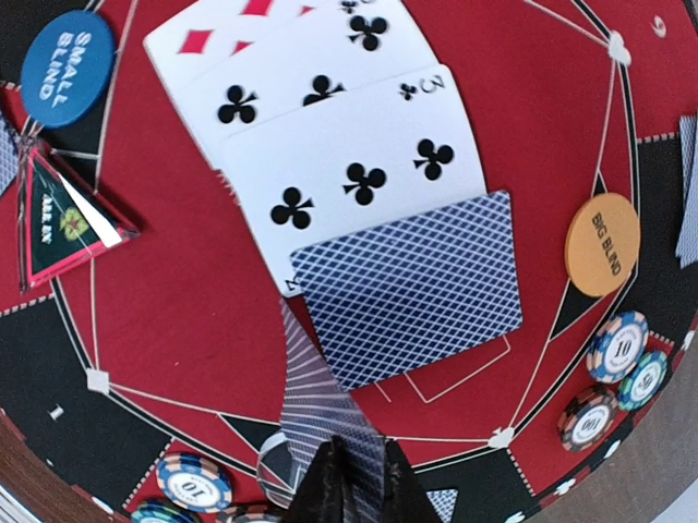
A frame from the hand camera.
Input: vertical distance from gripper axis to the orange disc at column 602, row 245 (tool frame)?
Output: up: 35 millimetres
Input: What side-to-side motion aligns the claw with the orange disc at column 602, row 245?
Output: right: 111 millimetres
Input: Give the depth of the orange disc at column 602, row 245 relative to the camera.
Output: roughly 142 millimetres
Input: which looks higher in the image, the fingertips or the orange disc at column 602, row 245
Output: the orange disc at column 602, row 245
